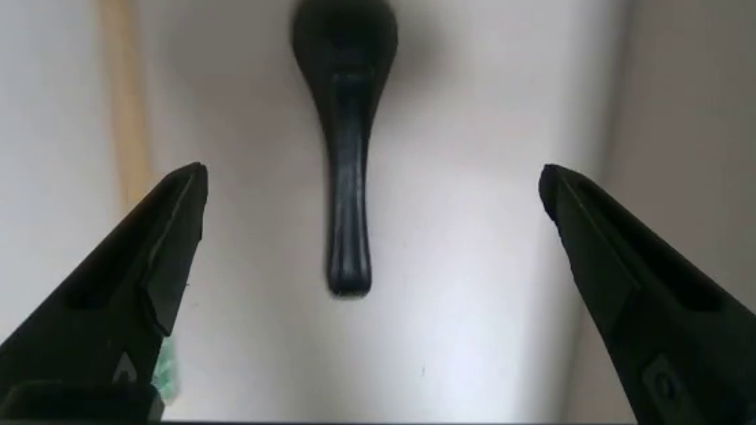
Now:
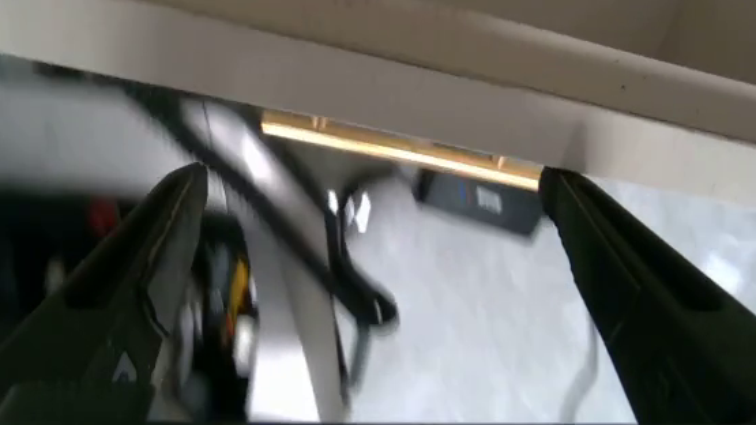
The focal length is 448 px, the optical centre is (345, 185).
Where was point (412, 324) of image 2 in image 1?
out of view
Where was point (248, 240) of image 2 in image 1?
out of view
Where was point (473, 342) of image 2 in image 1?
out of view
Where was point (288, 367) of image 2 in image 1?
out of view
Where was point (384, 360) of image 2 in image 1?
out of view
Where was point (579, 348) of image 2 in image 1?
out of view
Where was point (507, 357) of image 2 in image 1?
out of view
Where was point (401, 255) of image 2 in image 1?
out of view
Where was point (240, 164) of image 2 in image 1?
out of view
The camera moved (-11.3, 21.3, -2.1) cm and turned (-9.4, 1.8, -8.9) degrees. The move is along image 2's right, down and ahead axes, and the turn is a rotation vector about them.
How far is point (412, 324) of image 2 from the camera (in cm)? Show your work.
In image 1: out of view, so can't triangulate
Depth by eye ≈ 75.4 cm
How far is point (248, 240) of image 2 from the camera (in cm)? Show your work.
In image 1: out of view, so can't triangulate
Depth by eye ≈ 44.8 cm
